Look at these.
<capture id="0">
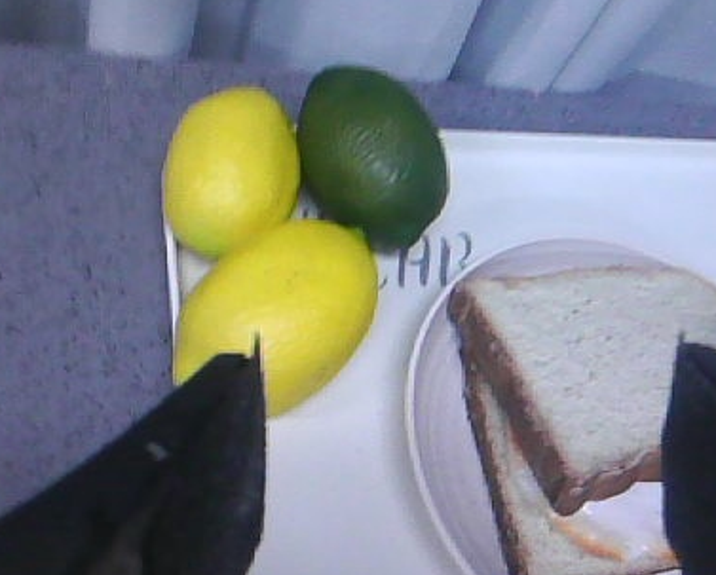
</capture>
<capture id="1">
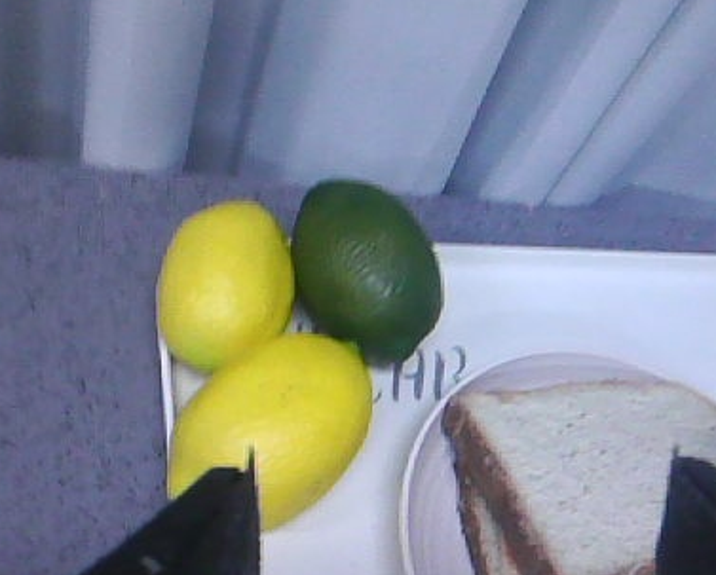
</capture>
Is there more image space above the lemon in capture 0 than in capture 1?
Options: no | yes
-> no
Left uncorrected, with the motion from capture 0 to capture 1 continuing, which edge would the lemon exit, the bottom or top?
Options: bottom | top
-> bottom
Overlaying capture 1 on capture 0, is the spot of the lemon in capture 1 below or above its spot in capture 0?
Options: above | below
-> below
